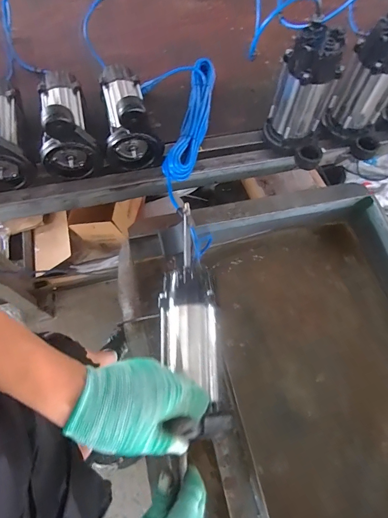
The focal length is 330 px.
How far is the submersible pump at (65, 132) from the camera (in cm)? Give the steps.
Edges: (68, 73), (70, 179)
Physical span ≈ 22.4 cm
Apparent span = √((70 - 68)² + (179 - 73)²) = 106 px
Distance = focal length × physical span / apparent span = 330 × 22.4 / 106 = 69.7 cm
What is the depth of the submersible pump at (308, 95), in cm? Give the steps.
Edges: (334, 27), (300, 167)
Physical span ≈ 29.6 cm
Apparent span = √((334 - 300)² + (167 - 27)²) = 144 px
Distance = focal length × physical span / apparent span = 330 × 29.6 / 144 = 67.8 cm
